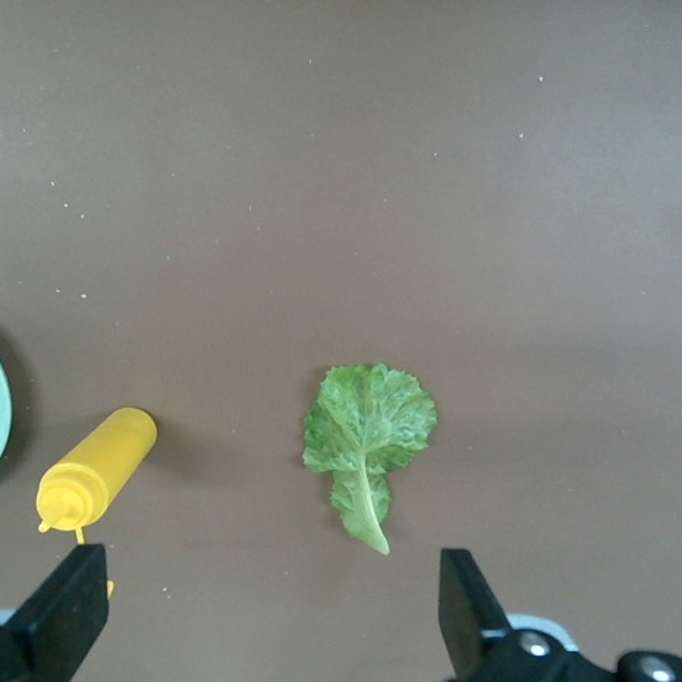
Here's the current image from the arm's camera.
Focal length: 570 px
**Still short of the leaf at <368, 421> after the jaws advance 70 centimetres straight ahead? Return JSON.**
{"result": false}

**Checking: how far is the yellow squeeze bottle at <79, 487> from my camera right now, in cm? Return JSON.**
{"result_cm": 36.7}

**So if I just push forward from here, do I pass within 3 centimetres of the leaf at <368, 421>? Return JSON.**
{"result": false}

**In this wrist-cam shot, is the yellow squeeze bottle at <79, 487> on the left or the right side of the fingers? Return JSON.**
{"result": "left"}

